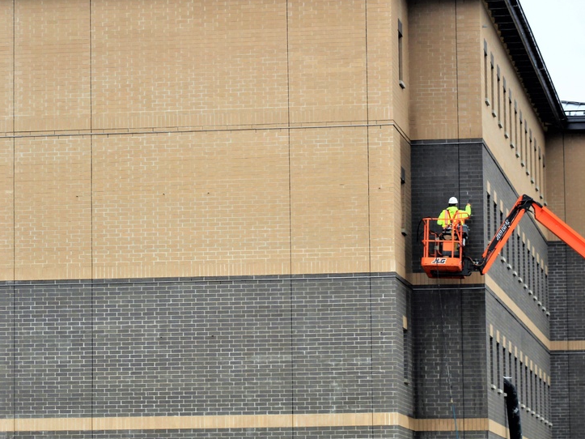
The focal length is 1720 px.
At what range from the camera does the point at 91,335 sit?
140 feet

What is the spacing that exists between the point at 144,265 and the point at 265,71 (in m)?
5.71

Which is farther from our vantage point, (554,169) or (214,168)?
(554,169)

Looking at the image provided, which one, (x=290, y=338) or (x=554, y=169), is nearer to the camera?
(x=290, y=338)

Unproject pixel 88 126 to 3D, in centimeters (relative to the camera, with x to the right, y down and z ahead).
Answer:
(-514, -234, 4338)

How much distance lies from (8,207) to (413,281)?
10659 millimetres

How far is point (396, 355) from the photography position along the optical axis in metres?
42.3

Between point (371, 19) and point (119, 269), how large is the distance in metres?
8.88

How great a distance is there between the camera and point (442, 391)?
45.0m

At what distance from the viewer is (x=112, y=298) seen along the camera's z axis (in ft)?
140

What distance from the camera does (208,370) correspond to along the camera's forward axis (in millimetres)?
42405

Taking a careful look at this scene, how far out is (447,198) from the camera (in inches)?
1804

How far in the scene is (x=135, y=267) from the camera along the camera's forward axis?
42.8m

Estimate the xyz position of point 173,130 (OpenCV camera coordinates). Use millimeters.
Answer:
(-2985, -2224, 43229)

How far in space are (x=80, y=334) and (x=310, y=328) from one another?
5.73m

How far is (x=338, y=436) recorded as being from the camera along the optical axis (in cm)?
4181

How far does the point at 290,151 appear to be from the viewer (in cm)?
4287

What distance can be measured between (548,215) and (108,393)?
14476mm

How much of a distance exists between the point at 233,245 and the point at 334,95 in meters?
4.49

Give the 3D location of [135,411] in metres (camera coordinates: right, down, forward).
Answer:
(-3.86, 4.72, 42.35)

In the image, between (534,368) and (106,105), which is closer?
(106,105)
